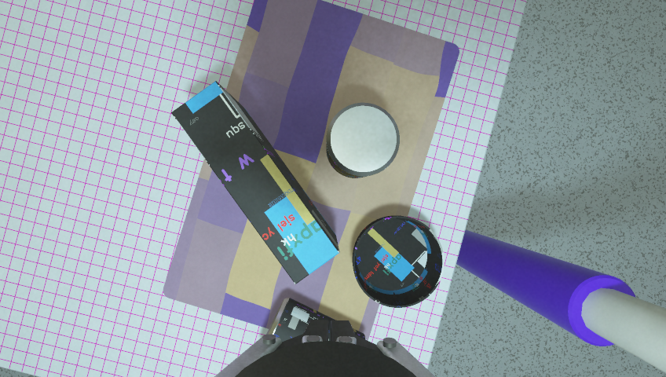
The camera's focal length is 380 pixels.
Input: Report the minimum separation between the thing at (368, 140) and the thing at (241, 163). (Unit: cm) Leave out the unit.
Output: 4.7
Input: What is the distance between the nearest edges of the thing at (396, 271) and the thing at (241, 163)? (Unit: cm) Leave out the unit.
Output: 2.2
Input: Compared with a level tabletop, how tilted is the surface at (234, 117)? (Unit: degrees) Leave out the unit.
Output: 1
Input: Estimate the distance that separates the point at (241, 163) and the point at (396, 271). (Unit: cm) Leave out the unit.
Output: 24.7
